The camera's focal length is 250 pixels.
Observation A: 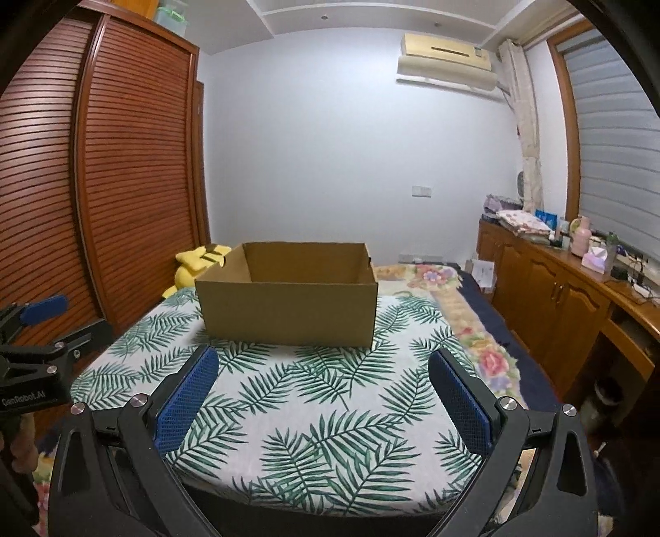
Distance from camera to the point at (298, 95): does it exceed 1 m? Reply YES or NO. YES
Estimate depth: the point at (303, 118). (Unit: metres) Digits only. 1.84
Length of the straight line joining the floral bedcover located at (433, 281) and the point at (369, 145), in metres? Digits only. 1.26
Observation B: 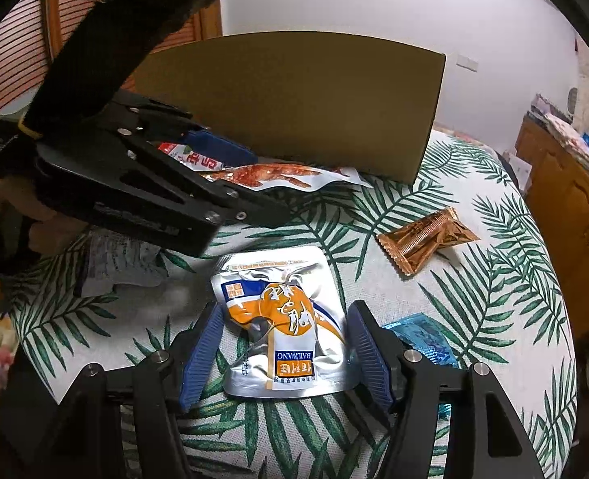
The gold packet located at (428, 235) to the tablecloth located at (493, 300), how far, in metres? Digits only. 0.07
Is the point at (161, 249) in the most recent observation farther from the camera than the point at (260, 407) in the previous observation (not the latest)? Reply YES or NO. NO
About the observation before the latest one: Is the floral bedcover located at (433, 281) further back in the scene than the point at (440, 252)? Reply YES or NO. NO
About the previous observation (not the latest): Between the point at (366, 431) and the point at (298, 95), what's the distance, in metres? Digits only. 2.28
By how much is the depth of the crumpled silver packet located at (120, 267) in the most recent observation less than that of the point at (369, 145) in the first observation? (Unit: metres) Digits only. 1.75
